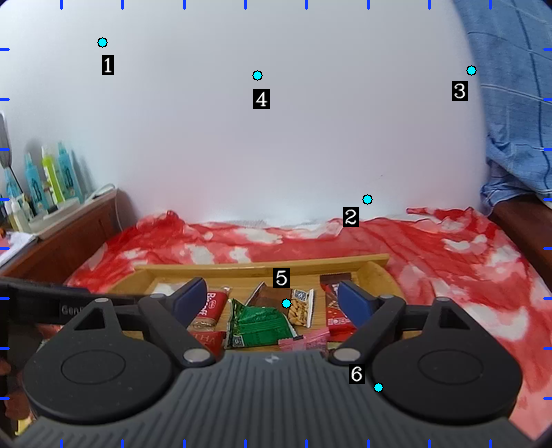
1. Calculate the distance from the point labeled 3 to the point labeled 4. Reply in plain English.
From the point labeled 3 to the point labeled 4 it is 468mm.
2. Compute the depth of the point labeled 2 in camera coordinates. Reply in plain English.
The point labeled 2 is at a depth of 535mm.
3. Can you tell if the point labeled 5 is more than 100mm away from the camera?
yes
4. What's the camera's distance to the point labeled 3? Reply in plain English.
The camera's distance to the point labeled 3 comes out to 352mm.
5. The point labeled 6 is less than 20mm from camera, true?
no
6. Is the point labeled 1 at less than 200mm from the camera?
no
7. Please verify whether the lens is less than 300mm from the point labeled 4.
no
